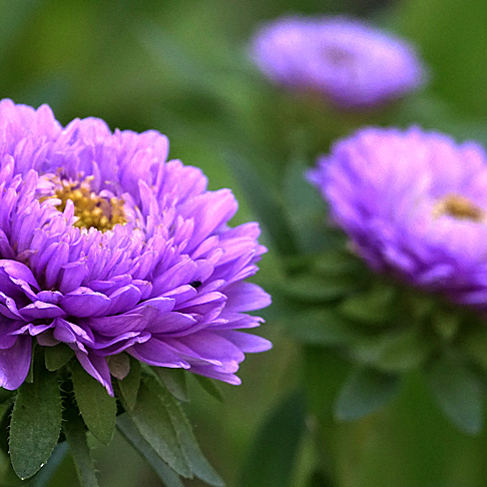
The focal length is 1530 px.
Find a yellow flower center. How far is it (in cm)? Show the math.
Location: (88, 205)
Opposite edges: (54, 189), (126, 220)
Span in the image = sqrt((126 - 54)^2 + (220 - 189)^2) = 78 px
True span: about 1.2 cm
Depth = focal length * true span / span in the image = 1530 * 1.2 / 78 = 23.5 cm
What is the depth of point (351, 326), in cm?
28.7
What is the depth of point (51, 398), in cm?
22.1
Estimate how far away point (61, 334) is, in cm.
21.7
